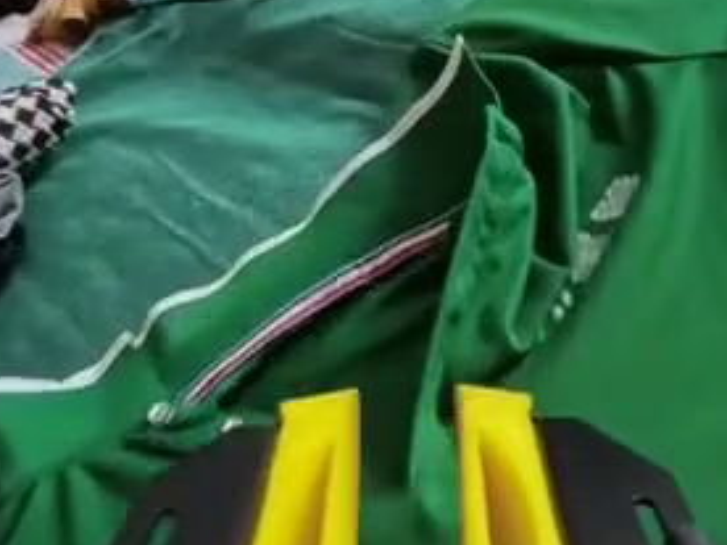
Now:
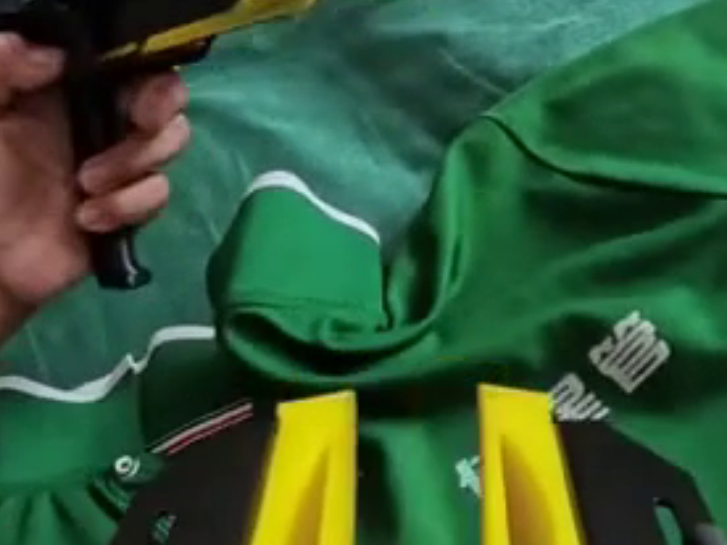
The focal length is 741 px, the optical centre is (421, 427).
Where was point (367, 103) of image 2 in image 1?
[269, 88]
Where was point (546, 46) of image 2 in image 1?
[432, 4]
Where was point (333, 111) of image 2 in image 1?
[237, 101]
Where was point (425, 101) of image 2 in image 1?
[329, 72]
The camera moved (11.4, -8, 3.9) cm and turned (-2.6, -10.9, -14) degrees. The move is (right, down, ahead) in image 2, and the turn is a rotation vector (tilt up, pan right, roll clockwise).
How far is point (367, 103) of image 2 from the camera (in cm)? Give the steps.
Match in image 1: (269, 88)
Lens distortion: too large to triangulate
Depth ≈ 61.1 cm
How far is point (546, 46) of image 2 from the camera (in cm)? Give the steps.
Match in image 1: (432, 4)
Lens distortion: too large to triangulate
Depth ≈ 51.5 cm
